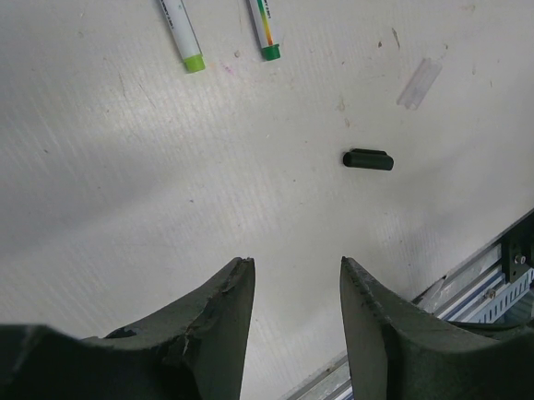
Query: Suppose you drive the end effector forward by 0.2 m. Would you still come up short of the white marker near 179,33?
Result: No.
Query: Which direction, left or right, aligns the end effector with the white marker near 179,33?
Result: Left.
